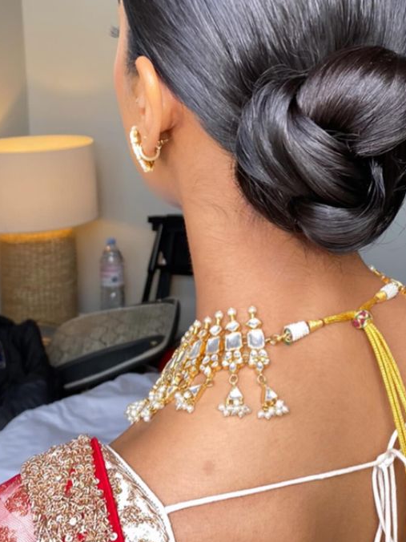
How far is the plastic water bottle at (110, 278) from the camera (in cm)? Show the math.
Endpoints: (112, 238), (112, 308)
Actual span ≈ 25.3 cm
Span in the image = 308 − 238 = 70 px
Focal length ≈ 850 px
Distance = focal length × actual span / span in the image = 850 × 25.3 / 70 = 307.2 cm
